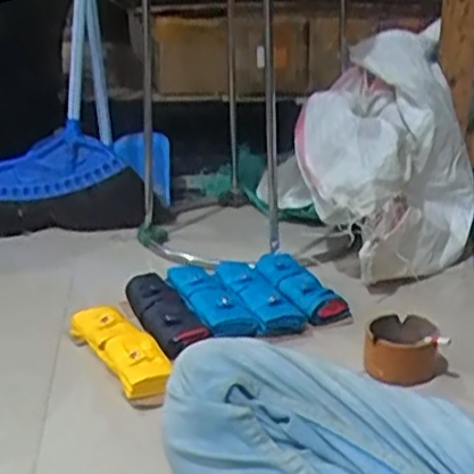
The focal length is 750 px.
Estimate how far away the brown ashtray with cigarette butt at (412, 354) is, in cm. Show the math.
Edge pixels: (363, 344), (449, 344)
True span ≈ 9.5 cm
Span in the image = 449 - 363 = 86 px
Distance = focal length * true span / span in the image = 750 * 9.5 / 86 = 82.8 cm
